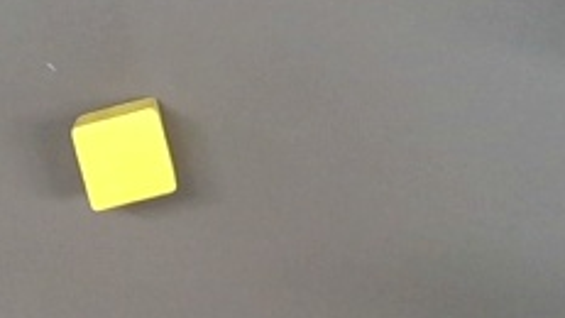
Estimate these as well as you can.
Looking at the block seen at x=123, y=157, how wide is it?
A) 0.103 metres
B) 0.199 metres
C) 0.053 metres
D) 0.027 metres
C)
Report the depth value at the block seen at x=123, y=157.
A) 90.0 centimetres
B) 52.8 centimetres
B)
